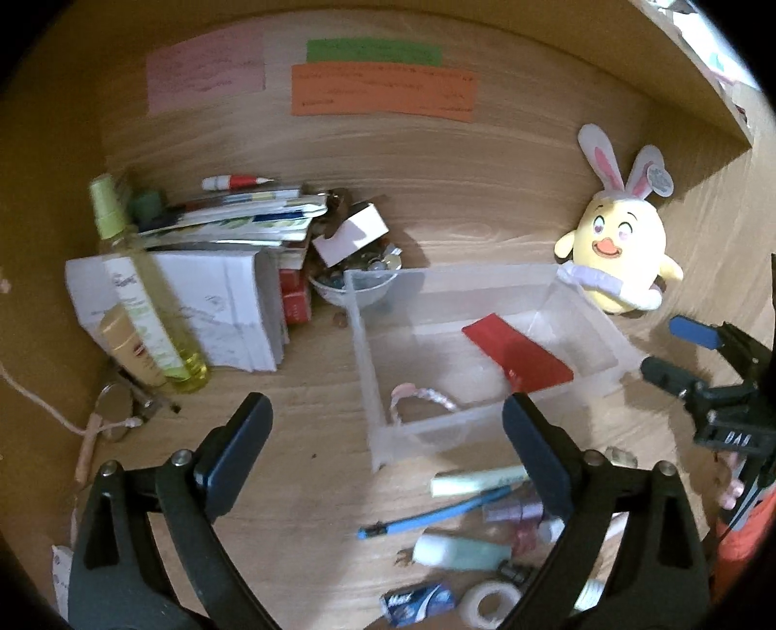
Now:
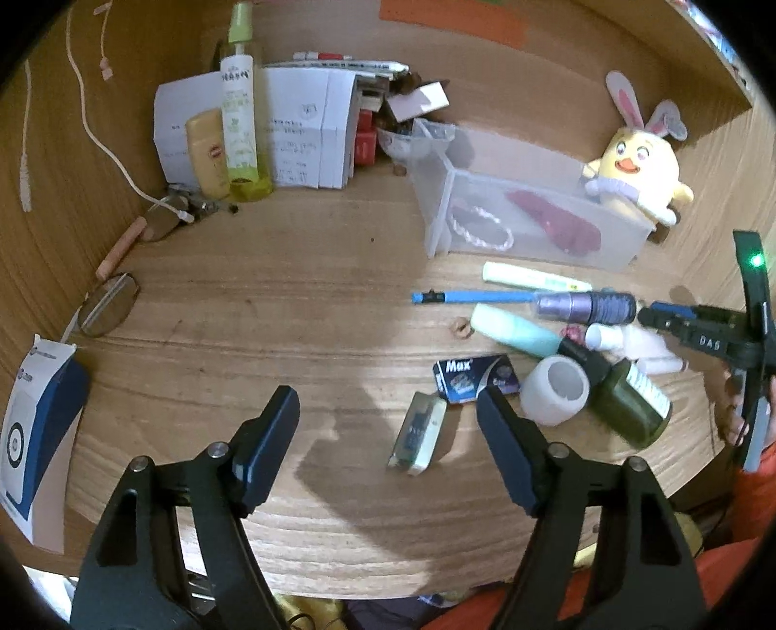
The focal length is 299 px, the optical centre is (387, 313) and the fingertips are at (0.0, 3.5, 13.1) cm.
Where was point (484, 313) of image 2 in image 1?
[425, 547]
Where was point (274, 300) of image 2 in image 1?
[230, 541]
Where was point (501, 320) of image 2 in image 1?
[443, 550]
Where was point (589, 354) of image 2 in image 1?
[527, 574]
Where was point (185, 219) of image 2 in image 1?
[133, 425]
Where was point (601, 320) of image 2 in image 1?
[554, 519]
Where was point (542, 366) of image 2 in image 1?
[473, 600]
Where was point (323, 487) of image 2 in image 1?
out of view
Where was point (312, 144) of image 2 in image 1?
[232, 334]
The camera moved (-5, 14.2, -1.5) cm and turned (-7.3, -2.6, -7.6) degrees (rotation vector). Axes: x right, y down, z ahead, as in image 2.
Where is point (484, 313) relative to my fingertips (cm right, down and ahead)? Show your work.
In image 1: (425, 547)
Lens distortion: too large to triangulate
Estimated depth ~ 18.8 cm
Right of the camera ~ 6.3 cm
Down from the camera ~ 0.0 cm
From the fingertips = (right, down, depth) - fingertips = (6.3, 0.0, 18.8) - (0.0, 3.5, 13.1) = (6.3, -3.5, 5.7) cm
Would the fingertips close on that exact spot? no
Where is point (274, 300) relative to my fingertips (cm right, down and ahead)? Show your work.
In image 1: (230, 541)
Lens distortion: too large to triangulate
Estimated depth ~ 19.5 cm
Right of the camera ~ -7.8 cm
Down from the camera ~ -0.9 cm
From the fingertips = (right, down, depth) - fingertips = (-7.8, -0.9, 19.5) - (0.0, 3.5, 13.1) = (-7.8, -4.4, 6.4) cm
Would the fingertips close on that exact spot? no
